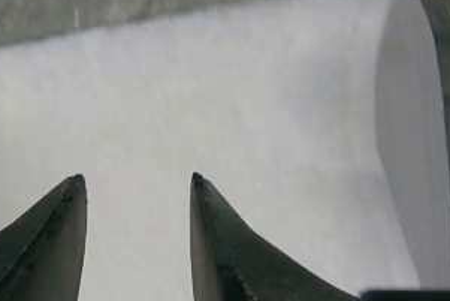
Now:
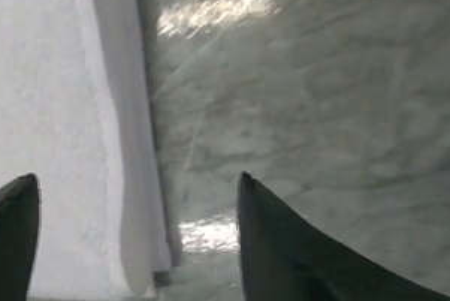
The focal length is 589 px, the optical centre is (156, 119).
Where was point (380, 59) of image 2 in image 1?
out of view
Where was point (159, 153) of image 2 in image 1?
out of view
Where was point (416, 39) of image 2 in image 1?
out of view
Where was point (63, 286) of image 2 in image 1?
out of view
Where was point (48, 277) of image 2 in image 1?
out of view
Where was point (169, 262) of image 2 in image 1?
out of view
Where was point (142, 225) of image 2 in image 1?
out of view
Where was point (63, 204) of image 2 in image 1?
out of view
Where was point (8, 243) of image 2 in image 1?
on the gripper
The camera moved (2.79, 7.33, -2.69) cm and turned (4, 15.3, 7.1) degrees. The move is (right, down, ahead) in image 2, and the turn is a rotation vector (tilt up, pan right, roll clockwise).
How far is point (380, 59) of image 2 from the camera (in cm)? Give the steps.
Same point in image 1: out of view, so can't triangulate
Depth ≈ 21.0 cm
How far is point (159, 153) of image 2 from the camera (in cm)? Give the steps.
Same point in image 1: out of view, so can't triangulate
Depth ≈ 25.1 cm
